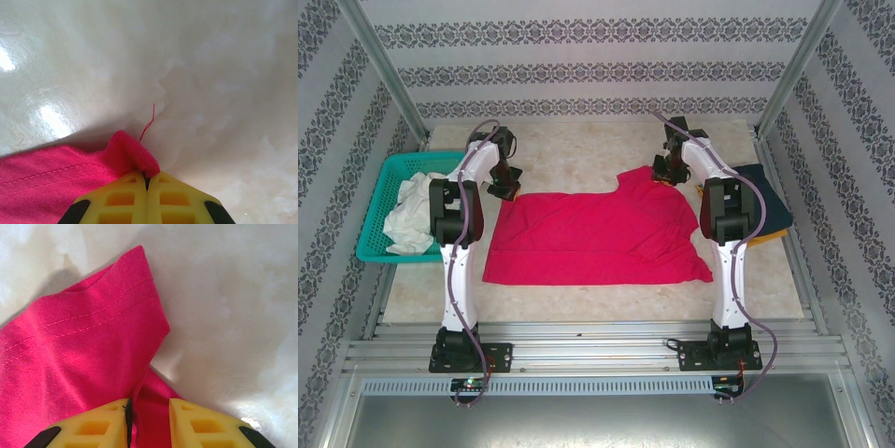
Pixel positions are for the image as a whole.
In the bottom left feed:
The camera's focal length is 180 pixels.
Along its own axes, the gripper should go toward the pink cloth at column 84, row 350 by 1.3 inches left and 1.0 inches up.
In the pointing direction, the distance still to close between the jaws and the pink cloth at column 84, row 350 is 0.5 inches.
